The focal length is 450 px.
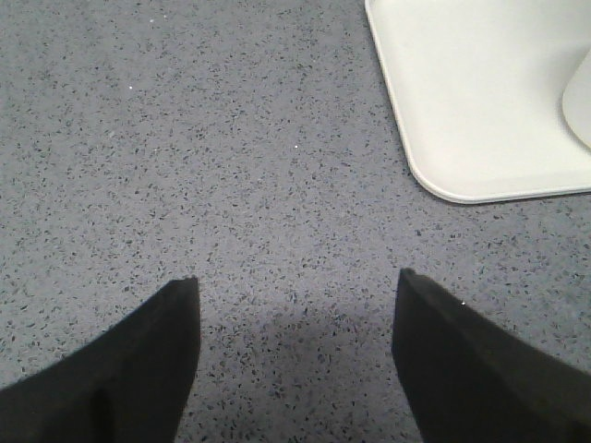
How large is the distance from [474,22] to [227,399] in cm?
33.1

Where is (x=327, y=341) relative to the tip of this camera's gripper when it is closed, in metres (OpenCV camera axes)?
(0.017, 0.042, 0.130)

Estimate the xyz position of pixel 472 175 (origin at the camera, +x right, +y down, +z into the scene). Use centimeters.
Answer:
(11.5, -1.8, 29.8)

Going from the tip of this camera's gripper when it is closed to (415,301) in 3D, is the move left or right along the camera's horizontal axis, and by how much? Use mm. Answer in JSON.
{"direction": "right", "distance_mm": 26}

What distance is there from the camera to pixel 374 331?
0.249 metres

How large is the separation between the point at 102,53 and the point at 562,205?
1.126 feet

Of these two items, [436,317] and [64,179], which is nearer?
[436,317]

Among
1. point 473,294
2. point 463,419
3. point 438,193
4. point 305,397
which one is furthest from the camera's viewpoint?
point 438,193

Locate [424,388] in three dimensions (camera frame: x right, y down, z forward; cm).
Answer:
(2.7, 3.9, 9.6)

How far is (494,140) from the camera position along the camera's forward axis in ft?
1.022

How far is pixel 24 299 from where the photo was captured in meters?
0.257

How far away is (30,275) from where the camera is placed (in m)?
0.264

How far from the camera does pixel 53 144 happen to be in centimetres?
30.9

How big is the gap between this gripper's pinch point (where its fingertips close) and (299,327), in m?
0.138

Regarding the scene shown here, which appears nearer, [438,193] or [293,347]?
[293,347]

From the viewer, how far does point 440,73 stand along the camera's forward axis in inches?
13.45

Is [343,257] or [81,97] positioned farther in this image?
[81,97]

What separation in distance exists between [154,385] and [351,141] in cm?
24.8

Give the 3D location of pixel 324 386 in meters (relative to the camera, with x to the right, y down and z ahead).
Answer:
(0.014, 0.094, 0.236)

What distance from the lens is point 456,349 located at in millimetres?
80

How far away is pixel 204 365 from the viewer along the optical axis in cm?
24.0

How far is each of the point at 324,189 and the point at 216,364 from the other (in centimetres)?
12.3

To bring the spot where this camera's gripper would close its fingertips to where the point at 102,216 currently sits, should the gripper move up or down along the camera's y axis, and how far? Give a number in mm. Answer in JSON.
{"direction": "up", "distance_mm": 25}

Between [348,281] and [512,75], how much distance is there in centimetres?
20.7

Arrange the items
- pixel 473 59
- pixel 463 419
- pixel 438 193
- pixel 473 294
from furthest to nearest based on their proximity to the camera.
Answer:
pixel 473 59 → pixel 438 193 → pixel 473 294 → pixel 463 419

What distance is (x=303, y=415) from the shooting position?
22.9 cm

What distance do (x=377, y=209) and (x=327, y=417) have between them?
12.4 centimetres
